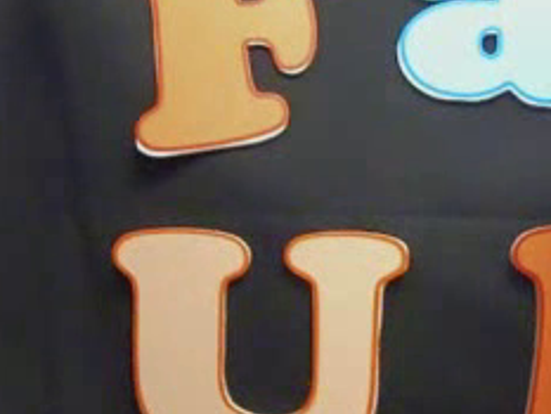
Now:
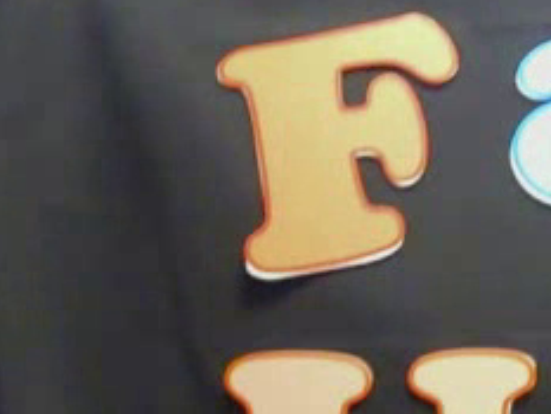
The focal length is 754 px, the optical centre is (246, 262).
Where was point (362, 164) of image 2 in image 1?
[253, 52]
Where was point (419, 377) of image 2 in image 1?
[295, 256]
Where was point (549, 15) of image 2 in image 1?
out of view
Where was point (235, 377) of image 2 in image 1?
[122, 251]
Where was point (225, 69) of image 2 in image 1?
out of view
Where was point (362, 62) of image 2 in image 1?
out of view
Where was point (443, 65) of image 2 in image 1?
out of view
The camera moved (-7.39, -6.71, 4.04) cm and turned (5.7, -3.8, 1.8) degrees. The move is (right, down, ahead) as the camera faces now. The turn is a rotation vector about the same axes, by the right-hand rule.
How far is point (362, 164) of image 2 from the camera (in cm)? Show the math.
Match in image 1: (253, 52)
Lens distortion: too large to triangulate
Estimated depth ≈ 85.2 cm
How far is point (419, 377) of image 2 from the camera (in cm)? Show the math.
Match in image 1: (295, 256)
Lens distortion: too large to triangulate
Estimated depth ≈ 79.0 cm
